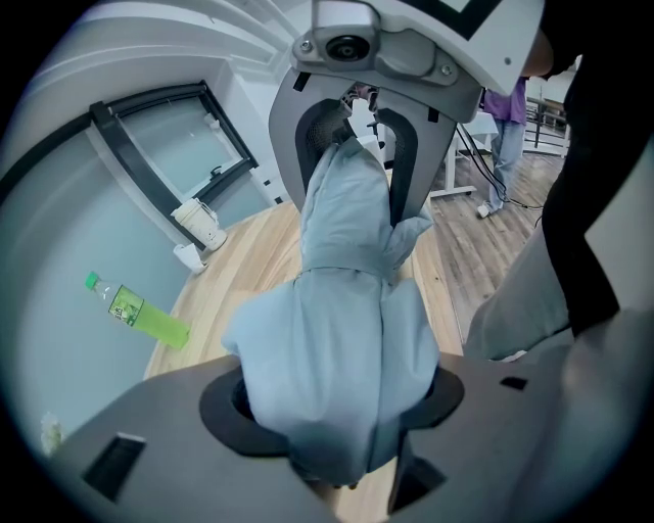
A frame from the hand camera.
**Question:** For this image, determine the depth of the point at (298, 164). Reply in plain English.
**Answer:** Looking through the camera, the point at (298, 164) is about 3.6 in away.

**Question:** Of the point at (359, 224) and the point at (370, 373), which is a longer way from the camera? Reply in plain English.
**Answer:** Comparing the point at (370, 373) and the point at (359, 224), the more distant object is the point at (359, 224).

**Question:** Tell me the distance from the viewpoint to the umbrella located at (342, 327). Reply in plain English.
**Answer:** Looking through the camera, the umbrella located at (342, 327) is about 2.5 in away.

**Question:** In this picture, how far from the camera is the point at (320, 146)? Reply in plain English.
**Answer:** From the viewpoint of this photo, the point at (320, 146) is 3.9 in away.

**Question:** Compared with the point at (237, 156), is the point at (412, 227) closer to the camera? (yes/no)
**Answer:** Yes

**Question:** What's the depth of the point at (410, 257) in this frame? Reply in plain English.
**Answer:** From the viewpoint of this photo, the point at (410, 257) is 6.9 in away.

